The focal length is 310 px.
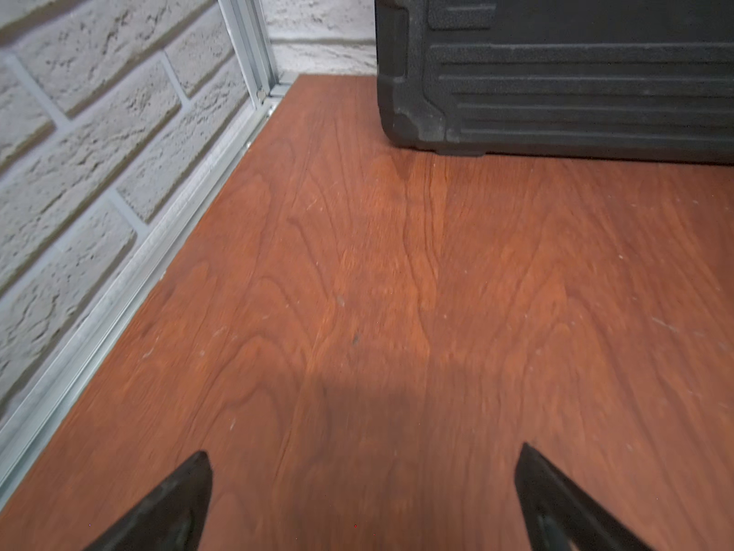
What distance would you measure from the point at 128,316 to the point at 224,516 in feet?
0.571

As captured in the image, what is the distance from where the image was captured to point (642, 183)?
226 millimetres

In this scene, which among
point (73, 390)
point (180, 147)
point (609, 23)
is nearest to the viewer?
point (609, 23)

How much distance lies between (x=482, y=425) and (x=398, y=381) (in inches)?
1.79

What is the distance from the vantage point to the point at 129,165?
0.258 metres

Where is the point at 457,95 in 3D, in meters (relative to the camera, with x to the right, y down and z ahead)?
(0.063, -0.117, 0.216)

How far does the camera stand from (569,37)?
17.9 cm

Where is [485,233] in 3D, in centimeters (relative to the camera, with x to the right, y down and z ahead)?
(8.3, -2.7, 21.5)

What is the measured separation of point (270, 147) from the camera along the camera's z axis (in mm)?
302

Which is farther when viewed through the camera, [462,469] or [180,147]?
[180,147]

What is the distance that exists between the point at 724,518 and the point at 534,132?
0.219 metres

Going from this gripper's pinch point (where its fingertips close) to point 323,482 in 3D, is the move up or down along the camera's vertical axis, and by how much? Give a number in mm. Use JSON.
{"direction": "down", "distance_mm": 39}

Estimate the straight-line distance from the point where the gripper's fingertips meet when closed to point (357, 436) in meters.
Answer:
0.062

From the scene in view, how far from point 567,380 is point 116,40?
0.375 m

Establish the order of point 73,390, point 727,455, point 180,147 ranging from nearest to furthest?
point 727,455
point 73,390
point 180,147

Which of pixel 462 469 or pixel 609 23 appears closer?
pixel 462 469

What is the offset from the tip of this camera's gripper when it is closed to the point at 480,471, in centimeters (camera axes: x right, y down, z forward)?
(5.1, 3.2, 4.4)

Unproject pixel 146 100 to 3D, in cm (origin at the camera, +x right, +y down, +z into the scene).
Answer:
(-18.9, -14.0, 26.6)

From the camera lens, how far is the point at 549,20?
174 millimetres

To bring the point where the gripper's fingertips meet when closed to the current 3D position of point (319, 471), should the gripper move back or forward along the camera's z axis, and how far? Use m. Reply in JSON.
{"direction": "forward", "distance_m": 0.050}

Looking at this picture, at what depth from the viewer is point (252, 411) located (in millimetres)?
164

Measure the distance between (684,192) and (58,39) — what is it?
1.427ft

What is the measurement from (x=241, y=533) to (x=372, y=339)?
0.337 ft

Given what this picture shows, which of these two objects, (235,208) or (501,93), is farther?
(235,208)

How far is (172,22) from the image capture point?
11.05 inches

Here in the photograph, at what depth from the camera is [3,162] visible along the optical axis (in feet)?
0.607

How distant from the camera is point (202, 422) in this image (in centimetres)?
16.4
